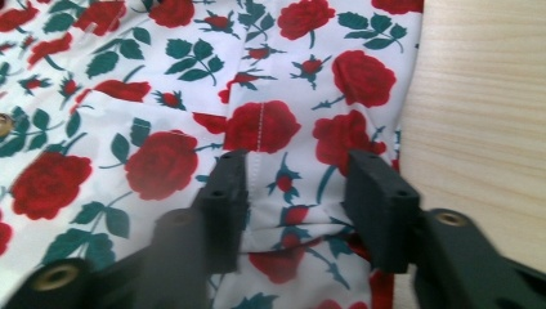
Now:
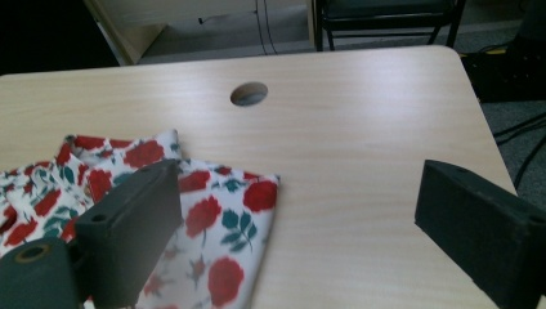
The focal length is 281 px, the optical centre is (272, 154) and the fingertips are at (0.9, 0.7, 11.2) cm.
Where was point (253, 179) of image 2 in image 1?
out of view
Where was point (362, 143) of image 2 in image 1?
out of view
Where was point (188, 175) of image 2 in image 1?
out of view
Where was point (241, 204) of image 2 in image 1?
[369, 6]
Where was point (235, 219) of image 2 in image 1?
[361, 21]
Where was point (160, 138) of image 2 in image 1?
out of view
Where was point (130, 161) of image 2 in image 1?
out of view
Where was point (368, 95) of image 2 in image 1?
out of view
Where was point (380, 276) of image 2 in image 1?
out of view
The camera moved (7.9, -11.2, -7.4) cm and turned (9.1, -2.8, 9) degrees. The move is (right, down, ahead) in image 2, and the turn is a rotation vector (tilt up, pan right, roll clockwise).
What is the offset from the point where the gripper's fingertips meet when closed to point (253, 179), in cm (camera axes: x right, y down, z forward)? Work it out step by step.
Same point in image 1: out of view, so can't triangulate
Depth ≈ 25.8 cm
Right of the camera = (x − centre x) × depth / focal length = (253 − 272) × 25.8 / 281 = -1.7 cm
Down from the camera = (y − centre y) × depth / focal length = (179 − 154) × 25.8 / 281 = 2.3 cm
Offset = (right, down, depth) − fingertips = (-1.7, 2.3, 25.8) − (0.9, 0.7, 11.2) = (-2.6, 1.6, 14.6) cm
Is that point where the fingertips would close? no
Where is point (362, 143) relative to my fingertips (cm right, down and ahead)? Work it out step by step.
Same point in image 1: out of view, so can't triangulate
Depth ≈ 27.2 cm
Right of the camera = (x − centre x) × depth / focal length = (362 − 272) × 27.2 / 281 = 8.7 cm
Down from the camera = (y − centre y) × depth / focal length = (143 − 154) × 27.2 / 281 = -1.1 cm
Offset = (right, down, depth) − fingertips = (8.7, -1.1, 27.2) − (0.9, 0.7, 11.2) = (7.8, -1.8, 16.0) cm
Is that point where the fingertips would close? no
